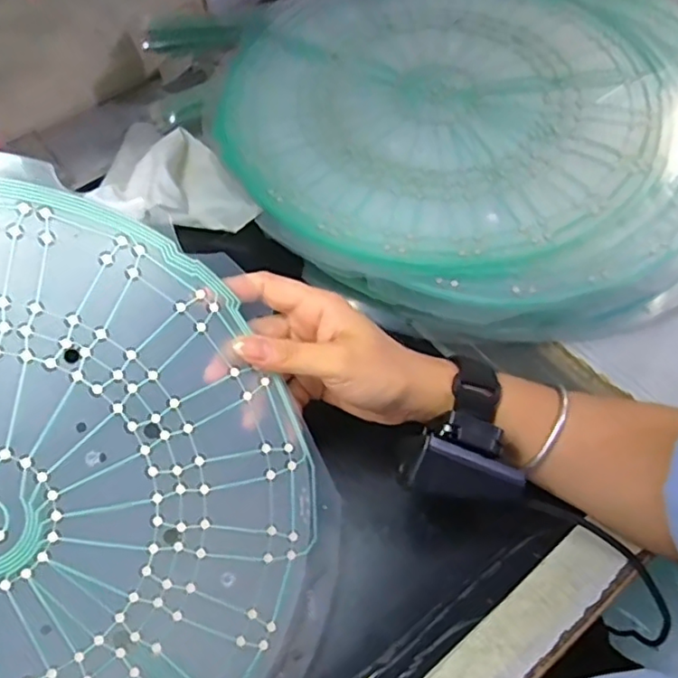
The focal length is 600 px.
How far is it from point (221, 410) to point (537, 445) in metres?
0.188

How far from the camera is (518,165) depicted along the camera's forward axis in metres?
0.465

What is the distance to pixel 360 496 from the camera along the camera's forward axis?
38.6cm

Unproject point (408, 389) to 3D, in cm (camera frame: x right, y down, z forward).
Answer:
(3.9, 3.0, 34.5)

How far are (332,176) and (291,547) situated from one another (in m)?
0.275

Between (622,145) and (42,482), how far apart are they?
1.523 feet

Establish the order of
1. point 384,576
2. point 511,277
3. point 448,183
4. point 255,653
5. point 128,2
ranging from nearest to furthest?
1. point 255,653
2. point 384,576
3. point 511,277
4. point 448,183
5. point 128,2

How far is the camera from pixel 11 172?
0.313 m

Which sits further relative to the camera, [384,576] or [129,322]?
[384,576]

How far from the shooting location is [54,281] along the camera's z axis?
31.6 cm

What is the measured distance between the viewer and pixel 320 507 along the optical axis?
1.136 feet

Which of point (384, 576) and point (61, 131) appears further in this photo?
point (61, 131)

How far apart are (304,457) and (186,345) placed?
9.3cm

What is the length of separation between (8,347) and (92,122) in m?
0.392

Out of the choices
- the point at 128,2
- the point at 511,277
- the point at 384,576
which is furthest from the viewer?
the point at 128,2

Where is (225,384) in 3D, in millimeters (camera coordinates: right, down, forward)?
(-66, 27, 338)

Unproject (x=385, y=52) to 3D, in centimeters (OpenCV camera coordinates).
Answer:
(3.9, -24.6, 54.0)

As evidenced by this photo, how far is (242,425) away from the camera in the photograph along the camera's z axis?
1.108 ft

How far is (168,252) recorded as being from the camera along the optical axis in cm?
33.6

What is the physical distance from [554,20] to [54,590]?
0.581 meters

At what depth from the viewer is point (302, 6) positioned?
1.883 ft

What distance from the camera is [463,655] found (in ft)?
1.124
